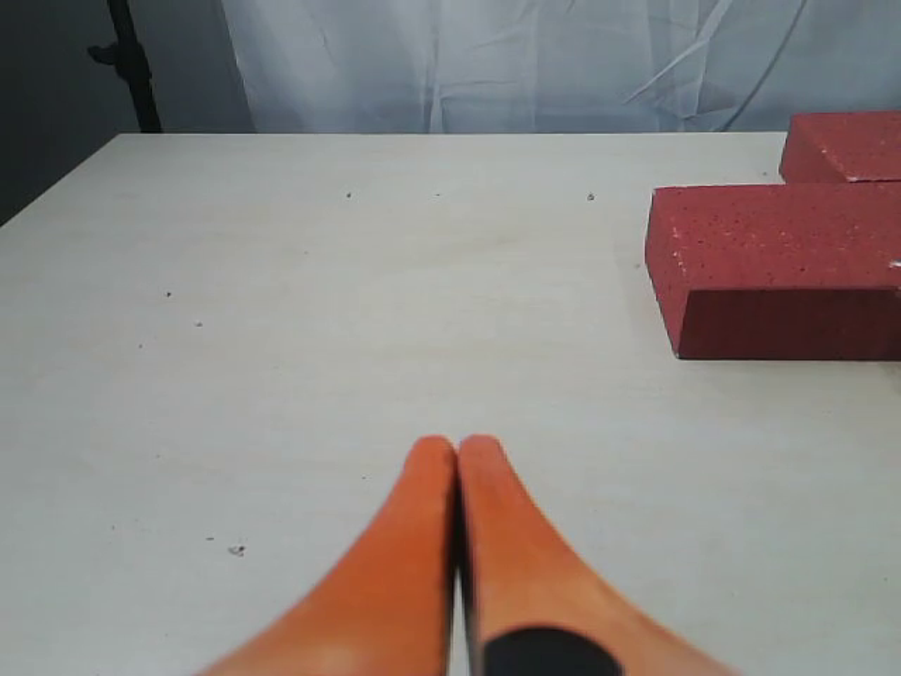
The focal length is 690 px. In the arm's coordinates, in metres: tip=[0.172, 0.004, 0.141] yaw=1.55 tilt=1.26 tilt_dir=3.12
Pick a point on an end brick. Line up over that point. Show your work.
End brick: at (782, 269)
Going straight down, the gripper lands: below the image
Error right in the image: about 0.177 m
Error up in the image: about 0.233 m
Image right, in the arm's axes = (cos(yaw), sin(yaw)) = (cos(1.55), sin(1.55)) = (0.021, 1.000)
Image up, in the arm's axes = (-sin(yaw), cos(yaw)) = (-1.000, 0.021)
Move = error right * image right + error up * image up = 0.177 * (0.021, 1.000) + 0.233 * (-1.000, 0.021) = (-0.229, 0.182) m
New position = tip + move = (0.172, 0.004) + (-0.229, 0.182) = (-0.057, 0.186) m
Distance to move = sqrt((-0.229)^2 + 0.182^2) = 0.293 m
Lined up before moving (within 0.02 m)? 0.293 >= 0.02, so no
